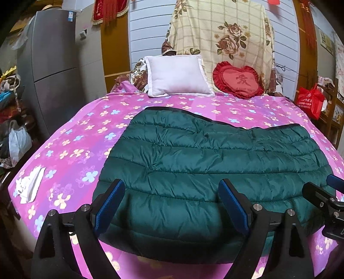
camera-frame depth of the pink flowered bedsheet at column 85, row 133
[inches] 16.1 in
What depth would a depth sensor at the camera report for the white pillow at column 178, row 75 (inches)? 28.7 in
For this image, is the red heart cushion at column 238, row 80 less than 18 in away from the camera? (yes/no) no
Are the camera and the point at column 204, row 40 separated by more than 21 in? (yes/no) yes
